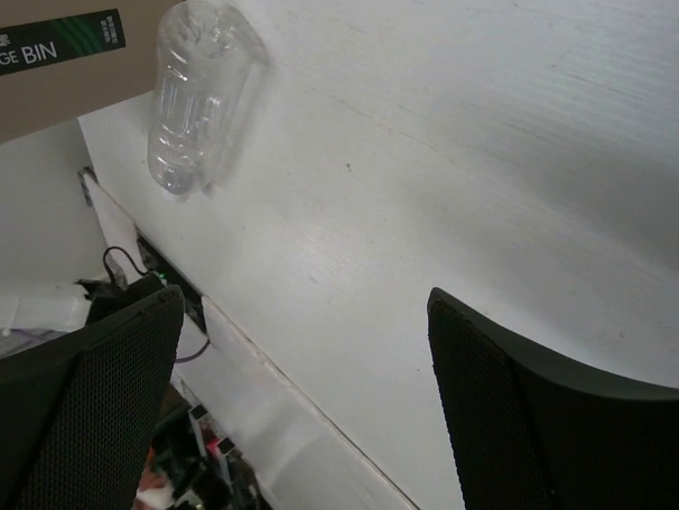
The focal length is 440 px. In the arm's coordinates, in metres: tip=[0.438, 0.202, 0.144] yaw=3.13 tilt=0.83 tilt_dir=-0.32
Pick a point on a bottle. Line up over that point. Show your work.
Bottle: at (208, 45)
Spot straight below the gripper: (498, 172)
Error right in the image ≈ -0.198 m
Error up in the image ≈ 0.031 m
Image right, in the arm's axes = (cos(yaw), sin(yaw)) = (cos(3.13), sin(3.13)) = (-1.000, 0.012)
Image up, in the arm's axes = (-sin(yaw), cos(yaw)) = (-0.012, -1.000)
Move = error right × image right + error up × image up = -0.198 × (-1.000, 0.012) + 0.031 × (-0.012, -1.000) = (0.198, -0.033) m
Target = tip + move = (0.438, 0.202) + (0.198, -0.033) = (0.636, 0.169) m
Distance to move = √(0.198² + (-0.033)²) = 0.201 m
Lined up before moving (within 0.02 m)? 0.201 ≥ 0.02, so no
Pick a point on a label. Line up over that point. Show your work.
Label: at (12, 49)
Spot straight below the gripper: (498, 172)
Error right in the image ≈ -0.268 m
Error up in the image ≈ 0.033 m
Image right, in the arm's axes = (cos(yaw), sin(yaw)) = (cos(3.13), sin(3.13)) = (-1.000, 0.012)
Image up, in the arm's axes = (-sin(yaw), cos(yaw)) = (-0.012, -1.000)
Move = error right × image right + error up × image up = -0.268 × (-1.000, 0.012) + 0.033 × (-0.012, -1.000) = (0.268, -0.036) m
Target = tip + move = (0.438, 0.202) + (0.268, -0.036) = (0.706, 0.166) m
Distance to move = √(0.268² + (-0.036)²) = 0.270 m
Lined up before moving (within 0.02 m)? 0.270 ≥ 0.02, so no
